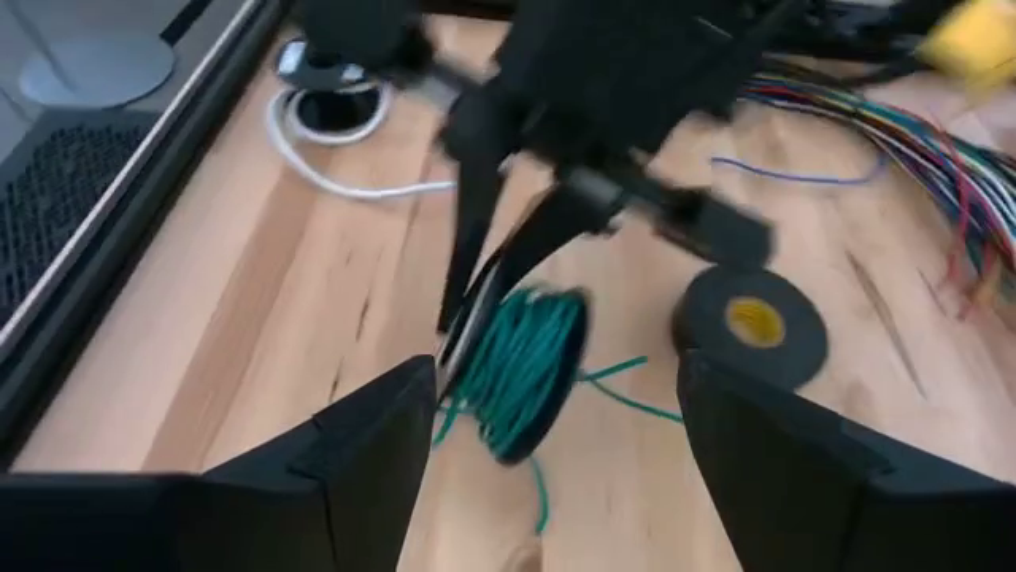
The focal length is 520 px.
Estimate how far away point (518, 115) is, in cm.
17.8
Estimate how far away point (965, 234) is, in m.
0.34
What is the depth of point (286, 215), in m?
0.31
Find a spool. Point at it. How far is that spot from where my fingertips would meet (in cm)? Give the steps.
Where the fingertips would meet: pixel (560, 381), depth ≈ 11.0 cm
Spool: pixel (746, 316), depth ≈ 27.0 cm
Ahead = object depth − fingertip depth = 27.0 − 11.0 = 16.0 cm
Right of the fingertips ≈ 11.3 cm
Down from the fingertips ≈ -0.5 cm
Distance = √(ahead² + right² + down²) = √(16.0² + 11.3² + (-0.5)²) = 19.6 cm
